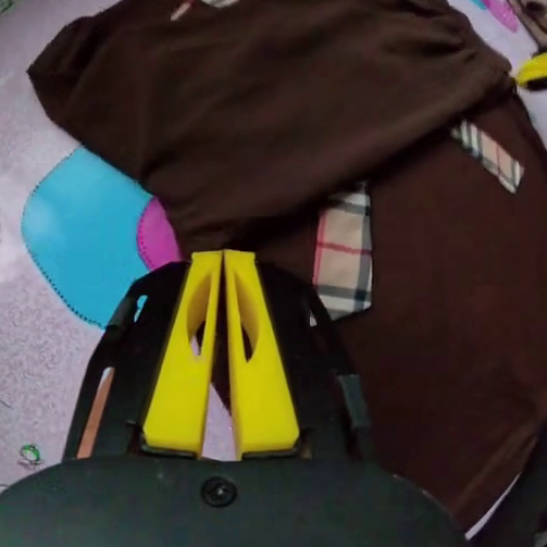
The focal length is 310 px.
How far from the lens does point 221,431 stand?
20.2 cm

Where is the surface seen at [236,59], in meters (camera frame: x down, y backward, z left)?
(-0.174, -0.213, 0.023)

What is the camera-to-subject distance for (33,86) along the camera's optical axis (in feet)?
0.581

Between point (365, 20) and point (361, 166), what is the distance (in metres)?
0.188

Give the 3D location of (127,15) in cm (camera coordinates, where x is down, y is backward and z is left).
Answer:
(-23.4, -19.4, 11.9)

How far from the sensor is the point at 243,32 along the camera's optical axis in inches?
8.56

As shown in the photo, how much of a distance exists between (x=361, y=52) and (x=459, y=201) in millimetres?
166

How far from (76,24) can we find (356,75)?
10.06 inches

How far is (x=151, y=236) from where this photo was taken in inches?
7.80

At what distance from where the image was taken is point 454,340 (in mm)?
250

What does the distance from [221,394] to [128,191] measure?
0.155 meters

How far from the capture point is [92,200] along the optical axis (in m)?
0.188

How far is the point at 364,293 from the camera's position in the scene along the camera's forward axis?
0.745 feet

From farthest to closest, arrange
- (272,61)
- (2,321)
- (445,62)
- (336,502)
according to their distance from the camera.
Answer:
(445,62) → (272,61) → (2,321) → (336,502)

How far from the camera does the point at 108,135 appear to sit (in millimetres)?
182

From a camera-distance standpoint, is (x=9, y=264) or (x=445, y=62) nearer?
(x=9, y=264)

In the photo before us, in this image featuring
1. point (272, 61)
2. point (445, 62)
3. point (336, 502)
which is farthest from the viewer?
point (445, 62)

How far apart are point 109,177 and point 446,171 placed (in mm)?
292

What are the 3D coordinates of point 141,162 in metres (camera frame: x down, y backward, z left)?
(-0.078, -0.190, 0.089)

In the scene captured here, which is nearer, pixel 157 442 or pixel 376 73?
pixel 157 442

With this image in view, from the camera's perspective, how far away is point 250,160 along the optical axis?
0.209 m

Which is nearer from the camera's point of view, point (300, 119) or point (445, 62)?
point (300, 119)

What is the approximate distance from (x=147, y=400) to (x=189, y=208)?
15.3 cm
